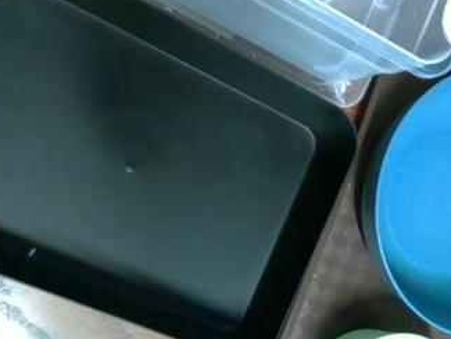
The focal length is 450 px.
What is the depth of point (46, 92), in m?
0.304
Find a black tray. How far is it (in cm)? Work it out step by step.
Pixel: (107, 161)
Endpoints: (56, 292), (173, 19)
Size in pixels = sqrt((173 - 56)^2 + (292 - 19)^2) = 297 px
True size: about 20.3 cm
Distance = focal length * true size / size in pixels = 450 * 20.3 / 297 = 30.8 cm
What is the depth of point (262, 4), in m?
0.261
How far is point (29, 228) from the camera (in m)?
0.307
